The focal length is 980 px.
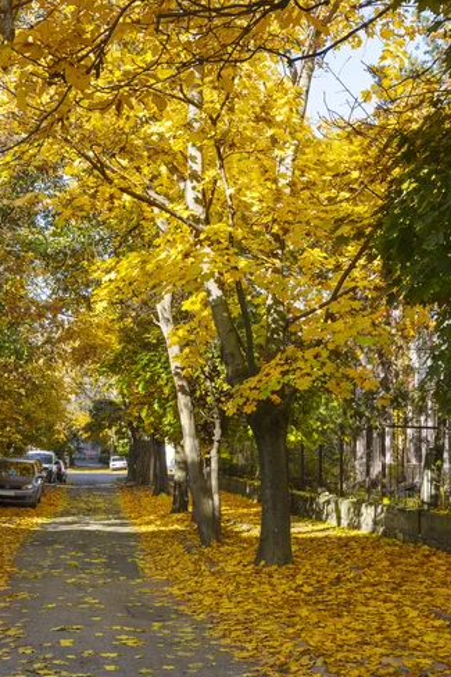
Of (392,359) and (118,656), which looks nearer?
(118,656)

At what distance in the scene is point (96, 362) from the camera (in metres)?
29.1

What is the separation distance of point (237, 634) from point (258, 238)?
6.75 meters

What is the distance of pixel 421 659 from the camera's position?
819cm

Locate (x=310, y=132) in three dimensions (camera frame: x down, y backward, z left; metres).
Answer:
(-3.03, -14.51, -1.25)

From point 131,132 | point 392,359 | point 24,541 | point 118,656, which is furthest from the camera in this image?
point 392,359

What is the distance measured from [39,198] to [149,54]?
303 centimetres

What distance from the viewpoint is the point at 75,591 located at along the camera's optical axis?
516 inches

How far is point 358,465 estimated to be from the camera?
23.6 meters

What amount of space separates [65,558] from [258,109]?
28.5 ft

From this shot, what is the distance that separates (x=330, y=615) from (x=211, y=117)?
6785 mm

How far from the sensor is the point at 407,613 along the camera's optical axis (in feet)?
35.2

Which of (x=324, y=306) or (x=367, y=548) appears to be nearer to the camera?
(x=324, y=306)

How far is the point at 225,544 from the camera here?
18756 millimetres

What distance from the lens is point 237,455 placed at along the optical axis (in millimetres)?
39284

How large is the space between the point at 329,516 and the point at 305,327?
37.2ft

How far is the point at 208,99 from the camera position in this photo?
14346mm

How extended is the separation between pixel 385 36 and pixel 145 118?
6.72 meters

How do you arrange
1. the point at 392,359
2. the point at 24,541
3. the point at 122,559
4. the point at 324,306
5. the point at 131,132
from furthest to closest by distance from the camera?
the point at 392,359, the point at 24,541, the point at 122,559, the point at 131,132, the point at 324,306

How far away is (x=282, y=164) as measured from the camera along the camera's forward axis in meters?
14.3

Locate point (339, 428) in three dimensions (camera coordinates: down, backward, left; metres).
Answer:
(2.47, -26.97, -3.12)

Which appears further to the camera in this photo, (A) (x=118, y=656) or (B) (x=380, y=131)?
(B) (x=380, y=131)

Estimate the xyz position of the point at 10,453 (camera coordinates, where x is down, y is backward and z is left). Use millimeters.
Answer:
(5520, -46842, 10309)
